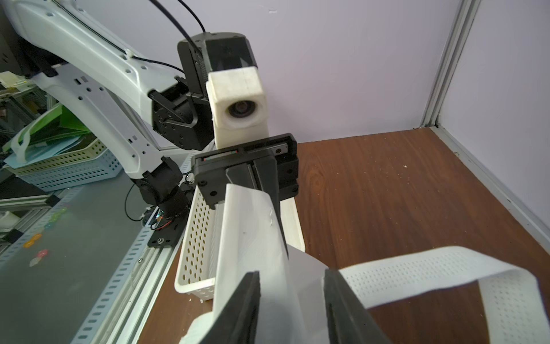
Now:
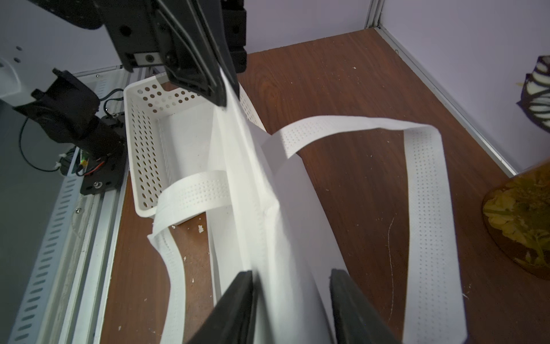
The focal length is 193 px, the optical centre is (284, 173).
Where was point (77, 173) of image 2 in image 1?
[151, 226]
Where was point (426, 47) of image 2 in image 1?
[492, 156]
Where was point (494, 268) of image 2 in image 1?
out of view
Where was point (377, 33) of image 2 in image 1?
[434, 133]
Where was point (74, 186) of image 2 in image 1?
[145, 237]
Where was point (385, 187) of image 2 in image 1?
[435, 323]
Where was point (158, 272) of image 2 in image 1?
out of view
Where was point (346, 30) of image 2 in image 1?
[400, 128]
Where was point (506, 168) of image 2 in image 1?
out of view
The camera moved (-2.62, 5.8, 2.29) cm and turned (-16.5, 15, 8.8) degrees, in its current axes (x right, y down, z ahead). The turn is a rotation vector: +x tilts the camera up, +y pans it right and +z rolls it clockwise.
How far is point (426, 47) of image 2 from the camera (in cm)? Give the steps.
Match in image 1: (492, 156)
Lens distortion: small, but non-square pixels can throw off triangulation
Estimated depth ≈ 47.4 cm
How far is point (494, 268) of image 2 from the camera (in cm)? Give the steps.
Match in image 1: out of view, so can't triangulate
Estimated depth ≈ 28.2 cm
